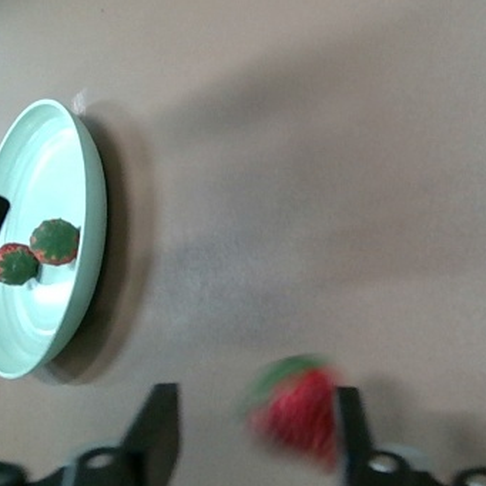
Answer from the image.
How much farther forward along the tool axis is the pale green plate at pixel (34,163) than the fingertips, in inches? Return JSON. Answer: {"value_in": 11.3}
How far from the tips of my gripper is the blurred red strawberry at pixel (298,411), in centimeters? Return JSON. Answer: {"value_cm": 1.5}
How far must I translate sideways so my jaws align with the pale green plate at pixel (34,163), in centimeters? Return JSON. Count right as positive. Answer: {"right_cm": -19.4}
